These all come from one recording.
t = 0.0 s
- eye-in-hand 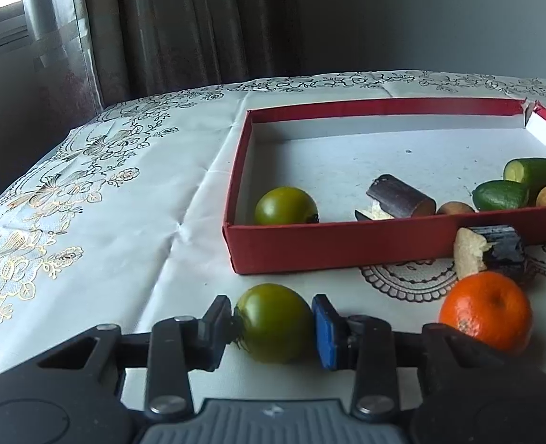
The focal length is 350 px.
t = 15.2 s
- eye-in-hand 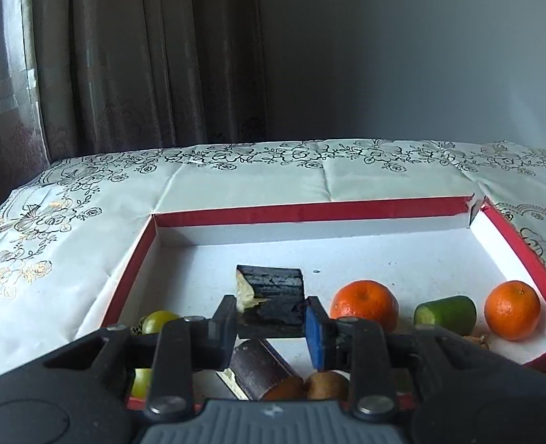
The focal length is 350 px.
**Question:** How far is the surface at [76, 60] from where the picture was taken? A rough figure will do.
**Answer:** 58 centimetres

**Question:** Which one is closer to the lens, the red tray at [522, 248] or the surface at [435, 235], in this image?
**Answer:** The red tray at [522, 248]

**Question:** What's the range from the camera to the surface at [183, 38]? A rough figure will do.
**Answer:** 81 centimetres

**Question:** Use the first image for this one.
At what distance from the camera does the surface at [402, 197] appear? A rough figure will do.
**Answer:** 18 centimetres

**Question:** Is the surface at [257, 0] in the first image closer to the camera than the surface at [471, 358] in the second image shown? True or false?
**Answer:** False

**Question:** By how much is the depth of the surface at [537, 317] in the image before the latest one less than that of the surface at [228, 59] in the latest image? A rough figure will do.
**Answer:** 94 centimetres

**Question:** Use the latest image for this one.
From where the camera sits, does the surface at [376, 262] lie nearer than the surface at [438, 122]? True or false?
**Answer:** True

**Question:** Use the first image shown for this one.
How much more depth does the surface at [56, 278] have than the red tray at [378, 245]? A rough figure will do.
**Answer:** 3 centimetres

